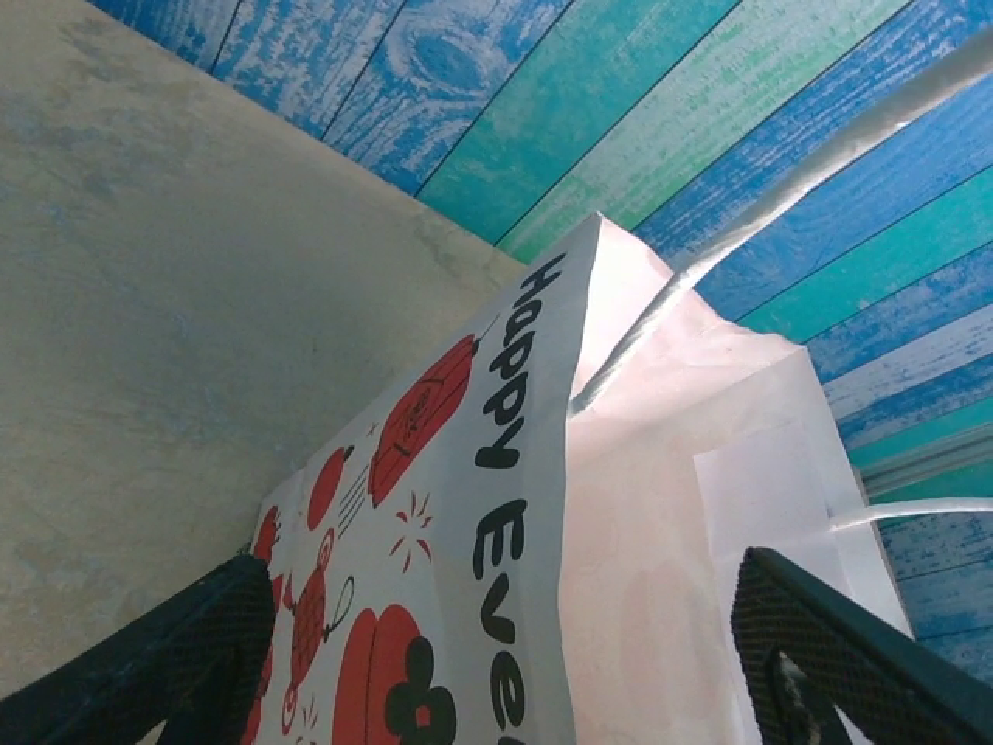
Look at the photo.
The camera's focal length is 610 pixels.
Q1. how far in front of the tool tip is the paper bag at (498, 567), along the approach
A1. 2.0 centimetres

